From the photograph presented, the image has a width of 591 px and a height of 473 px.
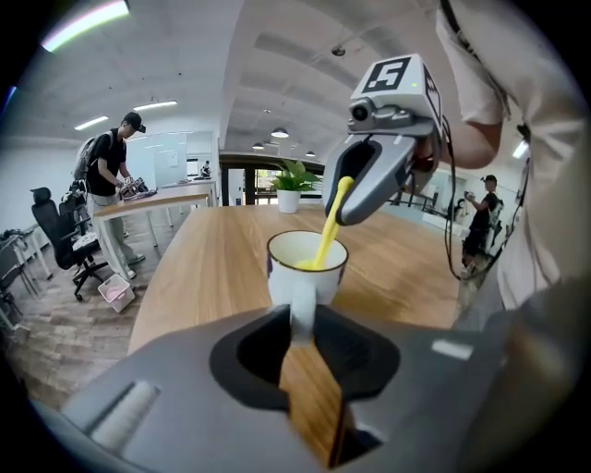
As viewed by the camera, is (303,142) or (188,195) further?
(303,142)

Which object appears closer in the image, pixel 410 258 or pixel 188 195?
pixel 410 258

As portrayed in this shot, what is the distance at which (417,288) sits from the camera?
8.44 inches

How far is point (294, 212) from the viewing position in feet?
2.04

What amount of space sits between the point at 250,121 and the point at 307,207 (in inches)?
232.69

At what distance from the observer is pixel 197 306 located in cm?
14.7

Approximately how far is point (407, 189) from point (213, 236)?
1.341 feet

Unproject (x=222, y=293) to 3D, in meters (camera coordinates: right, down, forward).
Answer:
(-0.109, 0.080, 0.176)

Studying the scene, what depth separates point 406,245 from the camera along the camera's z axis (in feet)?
1.35

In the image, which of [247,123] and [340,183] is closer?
[340,183]

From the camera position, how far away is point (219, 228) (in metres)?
0.38

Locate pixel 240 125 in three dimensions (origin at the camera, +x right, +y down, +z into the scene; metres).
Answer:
(-2.347, -4.468, 4.469)

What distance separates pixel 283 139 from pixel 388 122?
7487mm

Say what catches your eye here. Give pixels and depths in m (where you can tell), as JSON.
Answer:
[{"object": "cup", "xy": [307, 267]}, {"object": "brush", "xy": [328, 231], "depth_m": 0.126}]

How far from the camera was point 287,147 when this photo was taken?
6.60 meters

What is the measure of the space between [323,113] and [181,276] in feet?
20.14

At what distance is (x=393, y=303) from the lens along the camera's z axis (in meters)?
0.18

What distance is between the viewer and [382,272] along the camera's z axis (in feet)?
0.86
